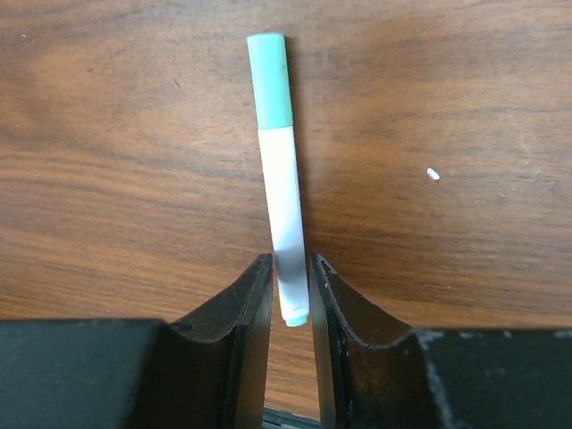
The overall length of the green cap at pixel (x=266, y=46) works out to 3.1 cm.
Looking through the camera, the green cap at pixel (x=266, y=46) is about 11.5 cm away.
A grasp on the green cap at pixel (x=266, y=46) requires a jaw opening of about 1.2 cm.
